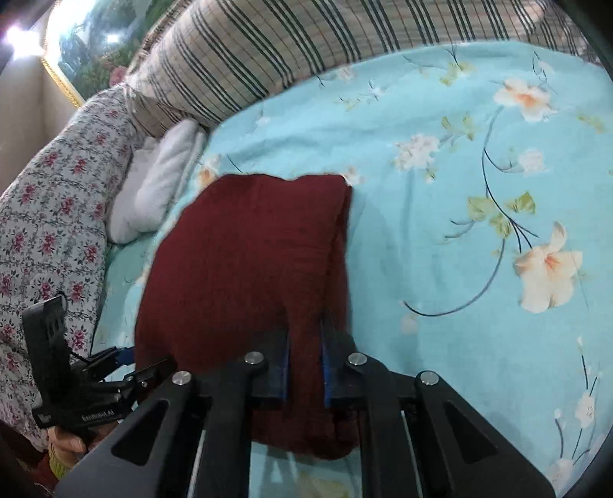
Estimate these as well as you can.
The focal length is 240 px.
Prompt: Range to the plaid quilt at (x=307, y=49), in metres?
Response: 0.324 m

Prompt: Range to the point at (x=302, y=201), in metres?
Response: 0.182 m

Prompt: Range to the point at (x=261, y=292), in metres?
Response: 0.138 m

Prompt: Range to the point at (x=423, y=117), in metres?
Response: 0.238 m

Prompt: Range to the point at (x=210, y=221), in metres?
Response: 0.202 m

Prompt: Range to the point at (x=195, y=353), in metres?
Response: 0.138 m

